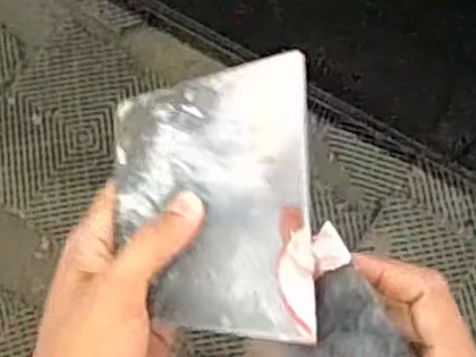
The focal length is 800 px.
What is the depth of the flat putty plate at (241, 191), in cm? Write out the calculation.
Opposite edges: (286, 50), (284, 342)
True size ≈ 14.7 cm
Size in pixels = √((286 − 284)² + (342 − 50)²) = 292 px
Distance from the camera = focal length × true size ÷ size in pixels = 800 × 14.7 ÷ 292 = 40.3 cm
